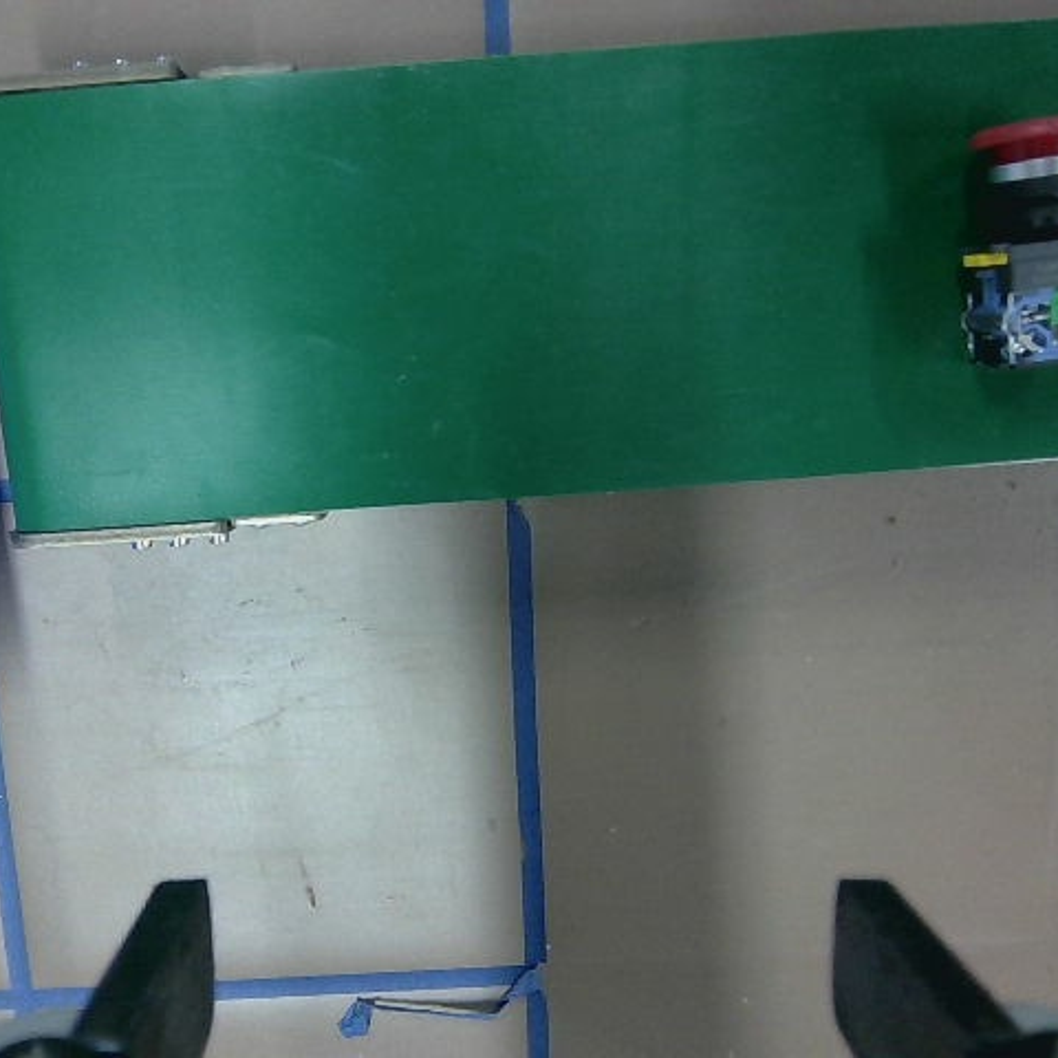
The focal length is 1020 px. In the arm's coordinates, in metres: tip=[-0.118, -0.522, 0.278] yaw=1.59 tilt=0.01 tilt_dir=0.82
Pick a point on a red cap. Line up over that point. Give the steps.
Red cap: at (1037, 137)
Spot straight below the gripper: (482, 586)
Error right in the picture ≈ 0.184 m
Error up in the picture ≈ 0.161 m
Picture right, in the arm's axes = (cos(yaw), sin(yaw)) = (cos(1.59), sin(1.59)) = (-0.019, 1.000)
Picture up, in the arm's axes = (-sin(yaw), cos(yaw)) = (-1.000, -0.019)
Move = error right * picture right + error up * picture up = 0.184 * (-0.019, 1.000) + 0.161 * (-1.000, -0.019) = (-0.164, 0.181) m
Goal = tip + move = (-0.118, -0.522) + (-0.164, 0.181) = (-0.282, -0.341) m
Length of the move = sqrt((-0.164)^2 + 0.181^2) = 0.244 m
Lined up before the move (within 0.02 m)? 0.244 >= 0.02, so no
